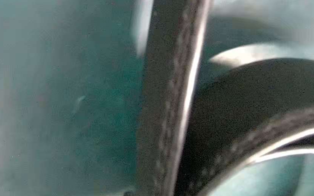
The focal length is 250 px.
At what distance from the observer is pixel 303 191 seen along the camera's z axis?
132 millimetres

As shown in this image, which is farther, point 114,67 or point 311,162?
point 311,162

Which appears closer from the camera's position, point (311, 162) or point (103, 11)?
point (103, 11)

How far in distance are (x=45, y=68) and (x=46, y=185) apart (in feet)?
0.145

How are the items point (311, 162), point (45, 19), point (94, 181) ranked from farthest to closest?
point (311, 162)
point (94, 181)
point (45, 19)

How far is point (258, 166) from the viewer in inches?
4.69

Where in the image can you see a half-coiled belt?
[179, 52]

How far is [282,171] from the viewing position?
124 millimetres

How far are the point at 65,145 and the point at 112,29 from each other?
1.75 inches

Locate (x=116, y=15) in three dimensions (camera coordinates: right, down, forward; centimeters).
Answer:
(-1.4, -2.6, 8.1)

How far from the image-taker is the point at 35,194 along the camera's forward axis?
99 mm

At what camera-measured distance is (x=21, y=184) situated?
0.316ft

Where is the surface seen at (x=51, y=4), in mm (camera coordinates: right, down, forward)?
(-33, -28, 75)

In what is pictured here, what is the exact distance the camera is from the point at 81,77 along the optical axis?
0.086 meters

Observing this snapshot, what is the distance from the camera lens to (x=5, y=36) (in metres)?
0.075

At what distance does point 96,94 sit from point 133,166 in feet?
0.109

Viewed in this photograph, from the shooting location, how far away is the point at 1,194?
9.6 centimetres
